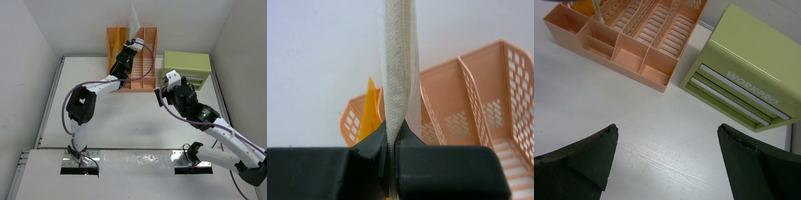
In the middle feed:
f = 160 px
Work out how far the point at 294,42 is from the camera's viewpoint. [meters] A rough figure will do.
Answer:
about 0.37 meters
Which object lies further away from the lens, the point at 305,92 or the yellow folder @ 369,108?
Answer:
the point at 305,92
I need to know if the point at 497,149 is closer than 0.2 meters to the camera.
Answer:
no
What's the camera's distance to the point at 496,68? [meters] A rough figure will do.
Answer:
about 0.31 meters
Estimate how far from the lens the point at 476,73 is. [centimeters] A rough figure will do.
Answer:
about 32 centimeters
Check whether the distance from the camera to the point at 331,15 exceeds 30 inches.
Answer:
no
